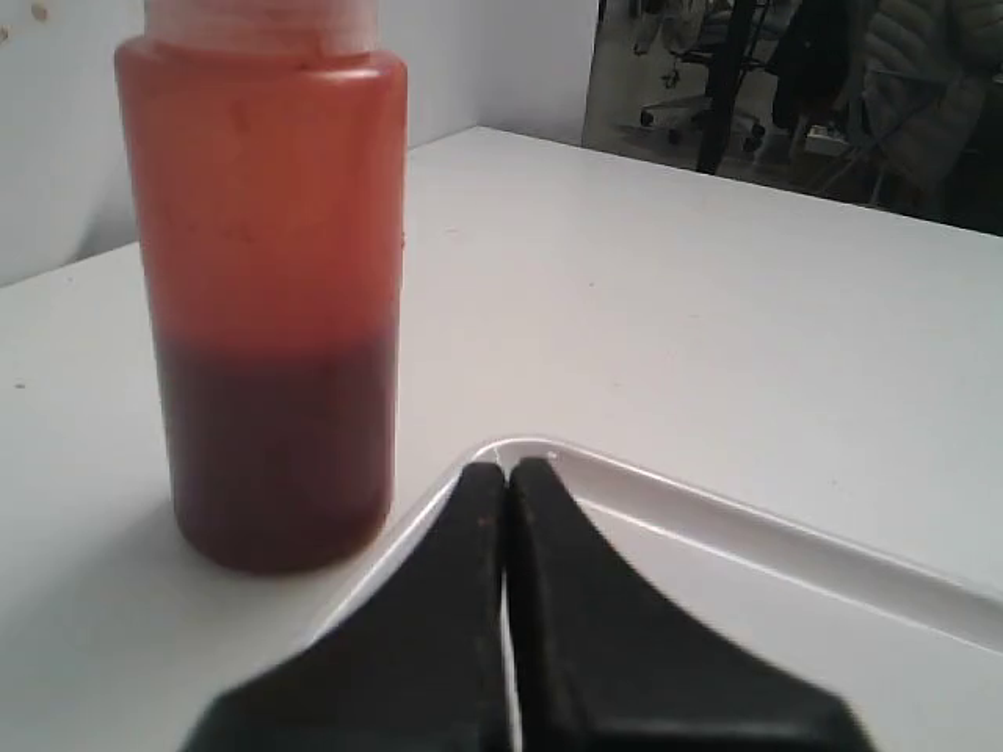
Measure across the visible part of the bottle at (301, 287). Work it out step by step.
Physical size ≈ 6.8 cm
Edges: (146, 287), (400, 287)
Size in pixels = 400 − 146 = 254 px
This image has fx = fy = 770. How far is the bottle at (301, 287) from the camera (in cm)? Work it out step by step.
Depth = focal length × physical size ÷ size in pixels = 770 × 6.8 ÷ 254 = 20.6 cm
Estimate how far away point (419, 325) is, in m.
0.397
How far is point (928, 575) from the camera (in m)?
0.262
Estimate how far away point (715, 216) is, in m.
0.599
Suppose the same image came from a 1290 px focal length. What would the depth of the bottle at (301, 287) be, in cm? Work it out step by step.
Depth = focal length × physical size ÷ size in pixels = 1290 × 6.8 ÷ 254 = 34.5 cm
